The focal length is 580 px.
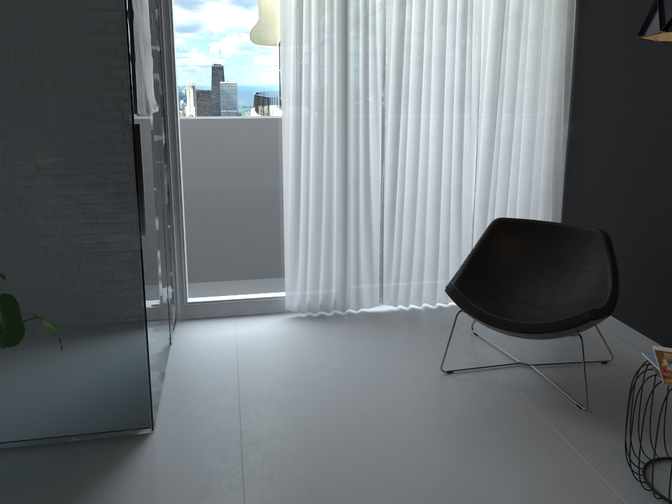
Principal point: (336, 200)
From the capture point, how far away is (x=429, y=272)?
12.4 feet

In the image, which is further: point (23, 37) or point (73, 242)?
point (73, 242)

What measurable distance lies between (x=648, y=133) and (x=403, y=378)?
1.80 meters

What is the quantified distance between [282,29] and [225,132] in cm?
69

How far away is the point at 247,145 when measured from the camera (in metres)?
3.51

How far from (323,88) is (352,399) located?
1.73m

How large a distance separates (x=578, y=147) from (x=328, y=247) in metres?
1.69

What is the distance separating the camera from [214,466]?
2191 mm

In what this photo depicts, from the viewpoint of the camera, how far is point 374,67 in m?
3.41

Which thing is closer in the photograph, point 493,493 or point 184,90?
point 493,493

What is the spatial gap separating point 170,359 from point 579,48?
9.92 ft

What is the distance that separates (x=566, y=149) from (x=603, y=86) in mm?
513

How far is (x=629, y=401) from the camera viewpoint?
210cm

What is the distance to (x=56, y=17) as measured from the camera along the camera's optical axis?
205cm

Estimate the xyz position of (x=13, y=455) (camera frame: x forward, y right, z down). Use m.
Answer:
(2.26, -1.26, 0.99)

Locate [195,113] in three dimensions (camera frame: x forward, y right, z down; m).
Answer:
(3.42, -0.83, -0.51)

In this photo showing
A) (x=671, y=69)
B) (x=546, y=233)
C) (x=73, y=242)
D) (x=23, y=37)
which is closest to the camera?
(x=23, y=37)

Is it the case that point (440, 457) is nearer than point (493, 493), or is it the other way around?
point (493, 493)

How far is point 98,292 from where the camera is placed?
2.26 m

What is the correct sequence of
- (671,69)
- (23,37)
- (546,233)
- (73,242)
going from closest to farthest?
(23,37)
(73,242)
(671,69)
(546,233)

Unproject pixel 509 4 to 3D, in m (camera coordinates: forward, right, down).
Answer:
(3.50, 1.05, -1.18)

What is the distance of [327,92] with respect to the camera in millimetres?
3427

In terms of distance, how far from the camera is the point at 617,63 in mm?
3248
